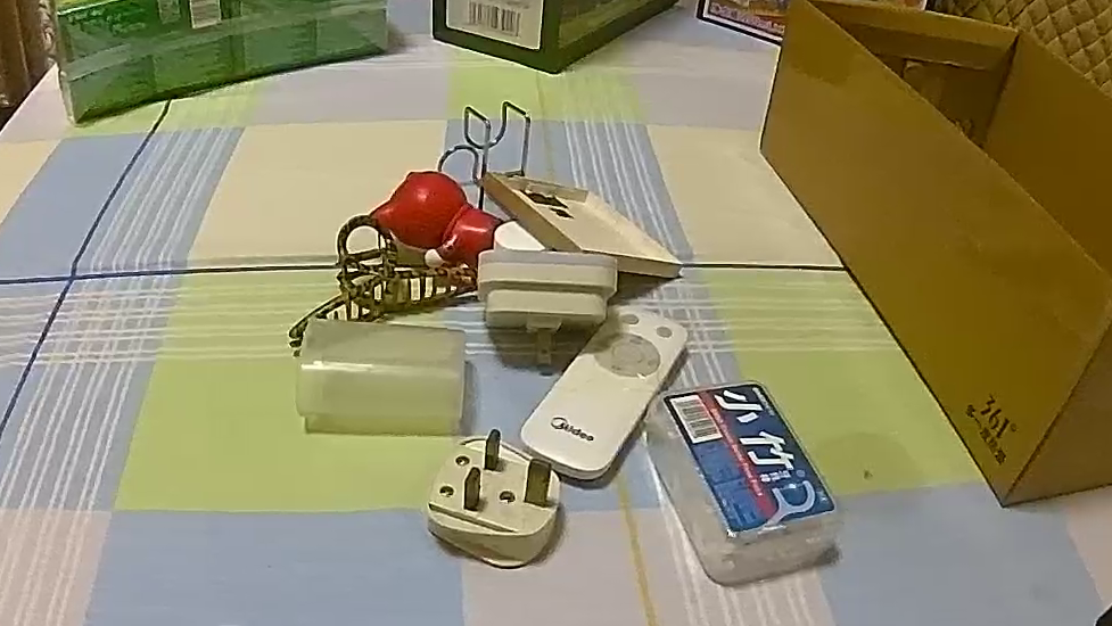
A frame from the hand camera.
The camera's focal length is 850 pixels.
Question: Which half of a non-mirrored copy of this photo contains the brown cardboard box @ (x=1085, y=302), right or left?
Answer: Right.

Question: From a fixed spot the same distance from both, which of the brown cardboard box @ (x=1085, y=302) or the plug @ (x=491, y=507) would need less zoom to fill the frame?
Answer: The brown cardboard box.

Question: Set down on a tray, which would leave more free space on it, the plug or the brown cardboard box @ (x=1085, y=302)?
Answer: The plug.

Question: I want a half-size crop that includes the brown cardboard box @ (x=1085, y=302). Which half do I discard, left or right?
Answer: Left.

